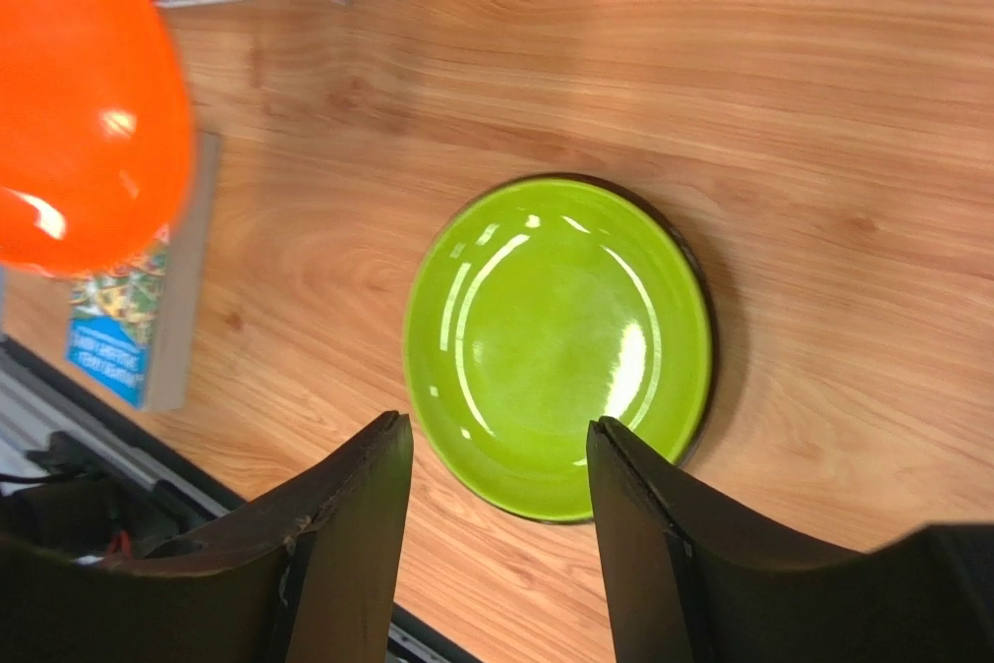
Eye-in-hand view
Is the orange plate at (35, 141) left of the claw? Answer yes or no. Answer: yes
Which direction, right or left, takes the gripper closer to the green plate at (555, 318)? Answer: right
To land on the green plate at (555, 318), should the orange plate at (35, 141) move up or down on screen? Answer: down
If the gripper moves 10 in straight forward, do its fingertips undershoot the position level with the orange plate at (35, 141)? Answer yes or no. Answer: no
